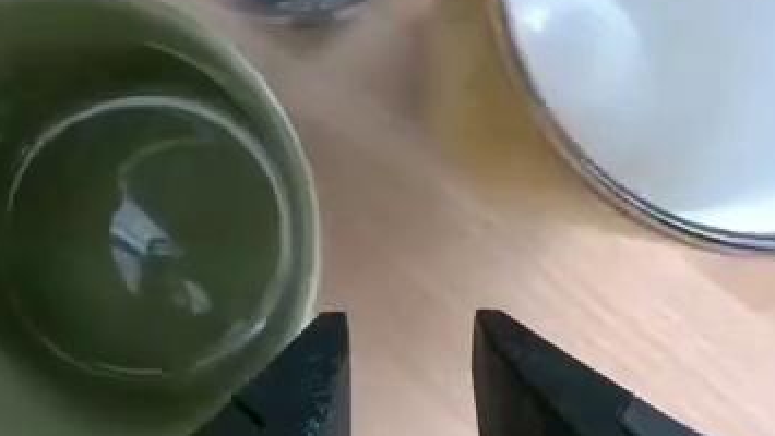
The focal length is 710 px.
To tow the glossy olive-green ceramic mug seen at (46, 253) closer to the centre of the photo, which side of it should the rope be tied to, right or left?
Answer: right
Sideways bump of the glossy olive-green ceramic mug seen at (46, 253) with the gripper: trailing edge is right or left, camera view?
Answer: right
